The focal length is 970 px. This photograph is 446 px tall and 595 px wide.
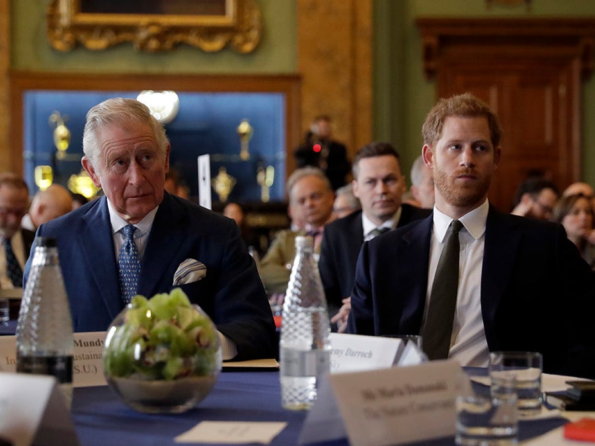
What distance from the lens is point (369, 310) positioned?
3.00 m

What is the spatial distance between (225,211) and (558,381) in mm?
6690

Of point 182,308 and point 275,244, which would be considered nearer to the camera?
point 182,308

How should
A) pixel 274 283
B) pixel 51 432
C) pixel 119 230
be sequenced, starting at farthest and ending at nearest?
pixel 274 283 → pixel 119 230 → pixel 51 432

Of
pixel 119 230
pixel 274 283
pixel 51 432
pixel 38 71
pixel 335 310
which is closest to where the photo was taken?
pixel 51 432

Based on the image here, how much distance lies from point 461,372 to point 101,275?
1382 mm

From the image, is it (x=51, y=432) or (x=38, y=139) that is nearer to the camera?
(x=51, y=432)

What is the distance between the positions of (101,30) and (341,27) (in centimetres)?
275

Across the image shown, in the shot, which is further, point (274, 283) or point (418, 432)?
point (274, 283)

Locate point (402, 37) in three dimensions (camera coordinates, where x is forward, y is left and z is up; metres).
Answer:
(11.54, -1.26, 2.20)

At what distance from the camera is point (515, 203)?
8374 millimetres

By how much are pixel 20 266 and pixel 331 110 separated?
5979 mm

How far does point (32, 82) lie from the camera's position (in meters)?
11.1

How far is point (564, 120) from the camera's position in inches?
465

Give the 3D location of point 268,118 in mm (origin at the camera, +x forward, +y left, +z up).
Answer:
(11886, 352, 1279)

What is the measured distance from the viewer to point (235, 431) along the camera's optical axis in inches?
60.2

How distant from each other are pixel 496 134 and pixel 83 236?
1.31 meters

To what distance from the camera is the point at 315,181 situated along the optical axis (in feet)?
20.7

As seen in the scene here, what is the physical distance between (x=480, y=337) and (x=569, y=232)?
3262 millimetres

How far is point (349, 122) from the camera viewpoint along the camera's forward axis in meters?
11.1

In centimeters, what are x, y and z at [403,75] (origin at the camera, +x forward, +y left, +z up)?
(1156, -127, 176)

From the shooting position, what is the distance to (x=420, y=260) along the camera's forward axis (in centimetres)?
291

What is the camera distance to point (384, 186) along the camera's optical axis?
16.1 ft
